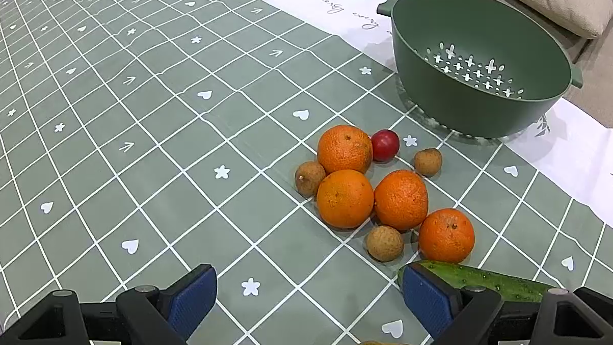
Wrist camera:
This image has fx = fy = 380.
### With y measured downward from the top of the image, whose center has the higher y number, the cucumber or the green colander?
The cucumber

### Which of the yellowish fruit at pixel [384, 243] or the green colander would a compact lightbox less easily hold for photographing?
The green colander

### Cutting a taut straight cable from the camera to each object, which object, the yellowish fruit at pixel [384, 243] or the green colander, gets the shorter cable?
The yellowish fruit

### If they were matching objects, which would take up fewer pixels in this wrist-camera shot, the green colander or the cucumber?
The green colander

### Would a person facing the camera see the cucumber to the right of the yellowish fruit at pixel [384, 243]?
No

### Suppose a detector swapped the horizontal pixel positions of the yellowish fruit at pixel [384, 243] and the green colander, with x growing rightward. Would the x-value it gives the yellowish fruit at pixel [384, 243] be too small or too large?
Too large

